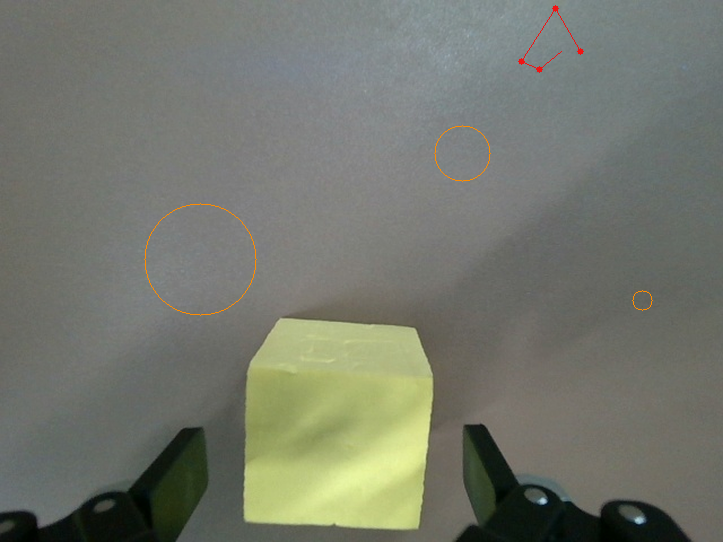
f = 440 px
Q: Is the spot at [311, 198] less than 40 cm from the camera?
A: Yes
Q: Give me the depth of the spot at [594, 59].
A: About 18.5 cm from the camera.
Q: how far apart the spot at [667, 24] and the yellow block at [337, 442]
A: approx 21.4 cm
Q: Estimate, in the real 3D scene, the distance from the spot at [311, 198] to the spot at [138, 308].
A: approx 9.6 cm
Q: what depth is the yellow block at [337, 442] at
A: The camera is 14.4 cm from the yellow block at [337, 442].
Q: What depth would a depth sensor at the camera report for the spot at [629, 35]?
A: It's 18.3 cm away.
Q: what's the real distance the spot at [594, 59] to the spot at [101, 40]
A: Straight line: 20.9 cm.
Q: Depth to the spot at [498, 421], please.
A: It's 21.2 cm away.
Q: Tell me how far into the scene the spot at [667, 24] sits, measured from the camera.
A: It's 18.3 cm away.
